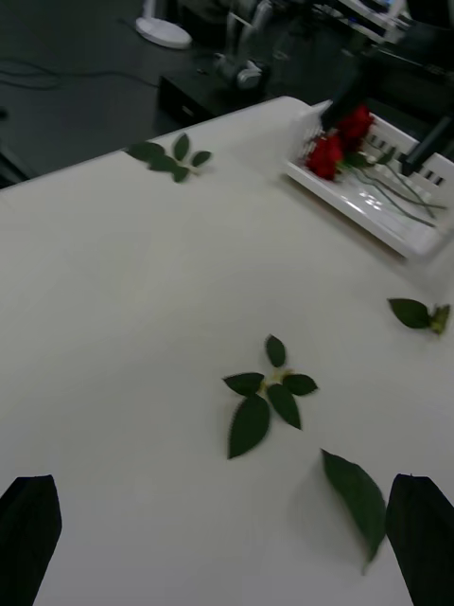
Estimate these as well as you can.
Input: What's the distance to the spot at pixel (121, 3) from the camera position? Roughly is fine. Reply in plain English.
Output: Depth: 337 centimeters.
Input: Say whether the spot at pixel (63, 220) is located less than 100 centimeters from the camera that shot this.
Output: yes
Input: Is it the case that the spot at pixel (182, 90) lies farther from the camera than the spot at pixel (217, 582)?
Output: yes
